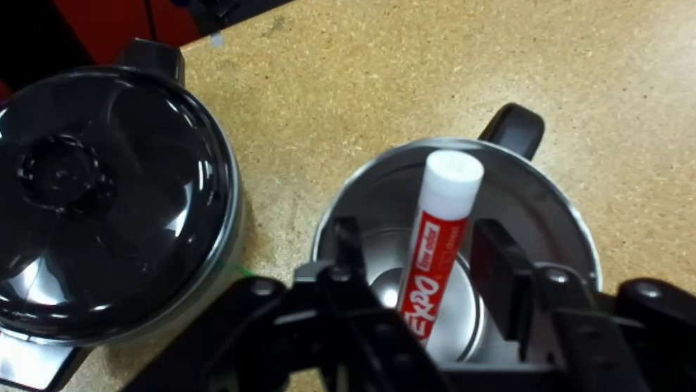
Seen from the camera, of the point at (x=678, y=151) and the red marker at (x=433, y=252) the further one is the point at (x=678, y=151).
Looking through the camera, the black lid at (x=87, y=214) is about nineteen centimetres away.
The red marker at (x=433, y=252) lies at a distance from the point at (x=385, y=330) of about eight centimetres.
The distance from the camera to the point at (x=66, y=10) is fifty-one centimetres.
